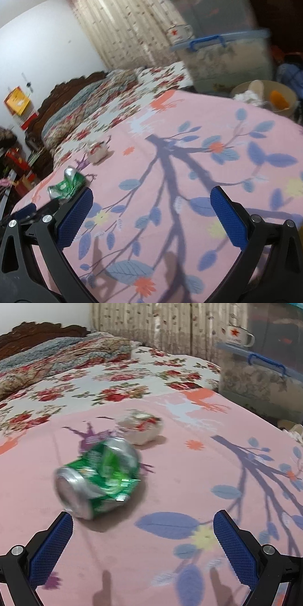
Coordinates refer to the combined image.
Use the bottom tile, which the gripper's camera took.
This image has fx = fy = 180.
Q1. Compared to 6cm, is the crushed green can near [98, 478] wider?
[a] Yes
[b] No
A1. [a]

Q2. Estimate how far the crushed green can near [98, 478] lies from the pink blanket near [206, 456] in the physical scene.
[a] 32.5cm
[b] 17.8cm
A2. [b]

